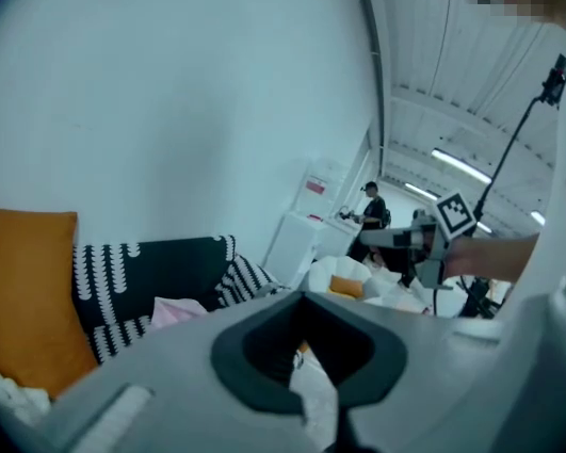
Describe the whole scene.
The view is from a gripper in a large white room with a ribbed ceiling and strip lights. Cushions and a pink cloth lie along the wall on the left, while on the right an arm reaches in beside a handheld device with a black-and-white square marker. A person in dark clothes and a cap stands in the background near some white furniture.

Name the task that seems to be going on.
Handling soft items with handheld grippers, possibly tidying.

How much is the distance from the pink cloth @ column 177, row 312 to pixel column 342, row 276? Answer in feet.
5.7 feet.

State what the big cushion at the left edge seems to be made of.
It seems to be made of soft fabric.

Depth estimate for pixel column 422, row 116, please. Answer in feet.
5.6 feet.

